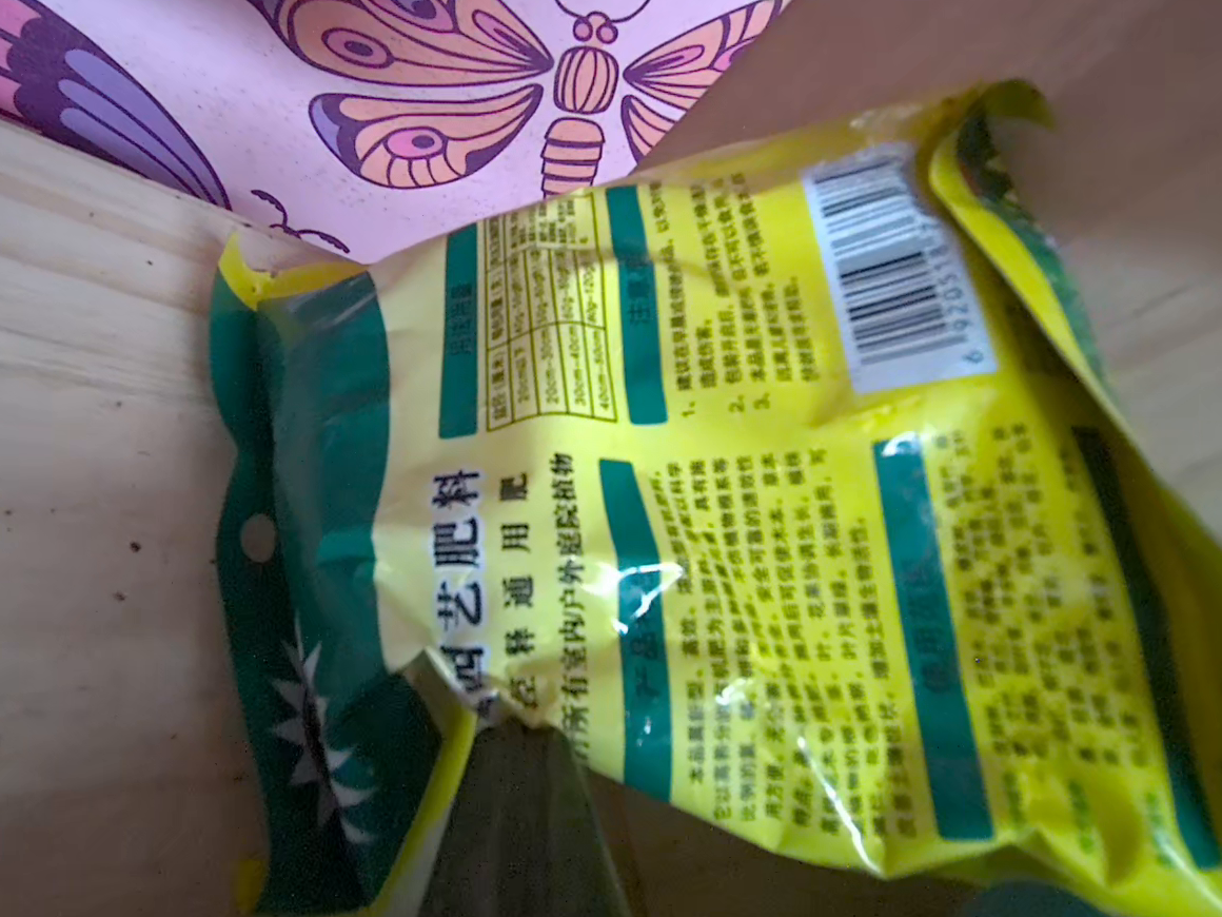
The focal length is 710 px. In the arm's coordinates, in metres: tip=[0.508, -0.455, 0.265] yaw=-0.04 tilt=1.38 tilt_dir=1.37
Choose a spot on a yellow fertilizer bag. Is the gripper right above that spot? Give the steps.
Yellow fertilizer bag: at (695, 474)
Where the gripper would land: (526, 769)
Error right in the picture ≈ 0.002 m
Error up in the picture ≈ 0.027 m
Picture right, in the arm's axes = (cos(yaw), sin(yaw)) = (cos(-0.04), sin(-0.04)) = (0.999, -0.040)
Picture up, in the arm's axes = (-sin(yaw), cos(yaw)) = (0.040, 0.999)
Move = error right × picture right + error up × picture up = 0.002 × (0.999, -0.040) + 0.027 × (0.040, 0.999) = (0.003, 0.027) m
New position = tip + move = (0.508, -0.455) + (0.003, 0.027) = (0.511, -0.428) m
Length of the move = √(0.003² + 0.027²) = 0.027 m
Lined up (within 0.02 m)? 0.027 ≥ 0.02, so no
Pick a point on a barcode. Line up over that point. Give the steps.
Barcode: at (912, 325)
Where the gripper would land: (526, 769)
Error right in the picture ≈ 0.015 m
Error up in the picture ≈ 0.039 m
Picture right, in the arm's axes = (cos(yaw), sin(yaw)) = (cos(-0.04), sin(-0.04)) = (0.999, -0.040)
Picture up, in the arm's axes = (-sin(yaw), cos(yaw)) = (0.040, 0.999)
Move = error right × picture right + error up × picture up = 0.015 × (0.999, -0.040) + 0.039 × (0.040, 0.999) = (0.017, 0.038) m
New position = tip + move = (0.508, -0.455) + (0.017, 0.038) = (0.525, -0.417) m
Length of the move = √(0.017² + 0.038²) = 0.042 m
Already lined up (within 0.02 m)? 0.042 ≥ 0.02, so no
